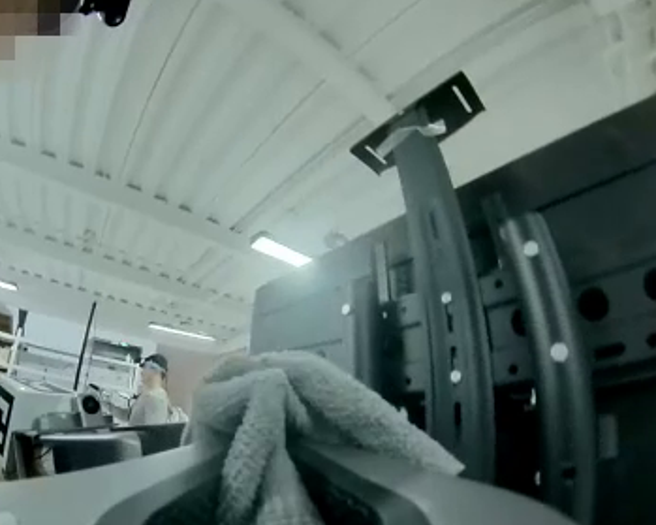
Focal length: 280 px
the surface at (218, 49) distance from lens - 1.22 metres.
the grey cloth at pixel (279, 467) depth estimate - 0.08 metres.
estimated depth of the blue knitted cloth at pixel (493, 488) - Not visible.
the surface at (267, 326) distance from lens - 0.74 metres.
